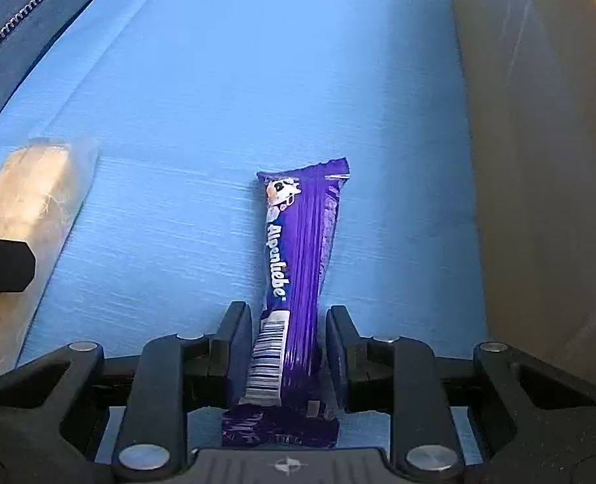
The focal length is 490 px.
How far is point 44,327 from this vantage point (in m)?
0.182

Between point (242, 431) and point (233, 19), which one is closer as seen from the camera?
point (242, 431)

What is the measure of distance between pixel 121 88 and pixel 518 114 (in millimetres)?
220

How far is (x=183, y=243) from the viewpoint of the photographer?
0.207 meters

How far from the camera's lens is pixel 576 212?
11.4 cm

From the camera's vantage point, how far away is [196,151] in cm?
23.8

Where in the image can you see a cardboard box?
(587, 130)

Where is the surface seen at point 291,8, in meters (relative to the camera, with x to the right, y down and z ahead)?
(-0.004, -0.164, 0.316)

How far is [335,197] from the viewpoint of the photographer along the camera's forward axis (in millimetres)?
169

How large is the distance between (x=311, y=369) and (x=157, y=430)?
0.073 metres

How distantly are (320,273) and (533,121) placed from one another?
89 mm

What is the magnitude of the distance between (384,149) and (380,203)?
0.116 ft

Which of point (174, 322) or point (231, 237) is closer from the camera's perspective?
point (174, 322)

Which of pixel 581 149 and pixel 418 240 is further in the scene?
pixel 418 240

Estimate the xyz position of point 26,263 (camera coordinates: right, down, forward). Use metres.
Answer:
(-0.094, 0.009, 0.150)

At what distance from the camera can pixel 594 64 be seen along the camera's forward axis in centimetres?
10.1

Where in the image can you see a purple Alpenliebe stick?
(294, 273)

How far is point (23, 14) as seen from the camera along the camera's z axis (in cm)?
27.2

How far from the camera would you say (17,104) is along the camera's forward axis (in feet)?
0.883

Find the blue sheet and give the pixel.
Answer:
(281, 38)
